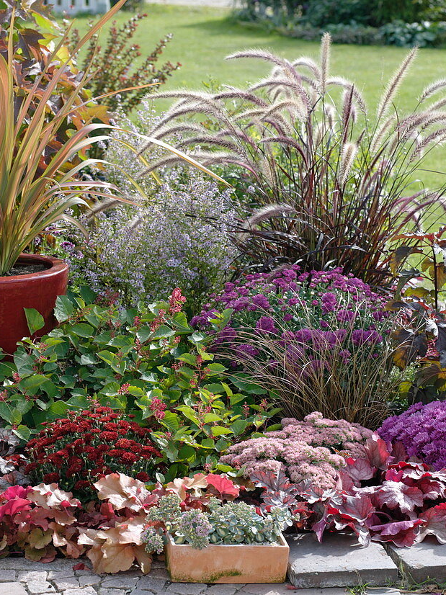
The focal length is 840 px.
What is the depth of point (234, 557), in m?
2.609
